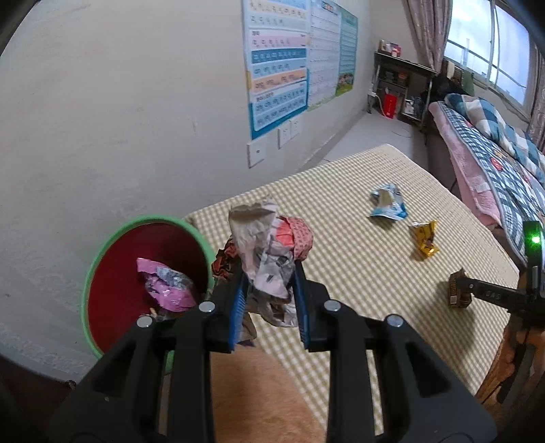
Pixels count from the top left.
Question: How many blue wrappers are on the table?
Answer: There is one blue wrapper on the table.

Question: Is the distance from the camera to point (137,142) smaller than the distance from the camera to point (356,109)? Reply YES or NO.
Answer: YES.

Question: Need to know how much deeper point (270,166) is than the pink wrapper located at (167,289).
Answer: 47.6 centimeters.

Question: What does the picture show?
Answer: A black gripper holds a crumpled wrapper over a checked table with a few other wrappers on it and a round red container with a green rim, in a room with a bed and wall posters.

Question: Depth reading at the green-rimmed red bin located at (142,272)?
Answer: 30.3 centimeters.

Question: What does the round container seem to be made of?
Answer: Probably plastic.

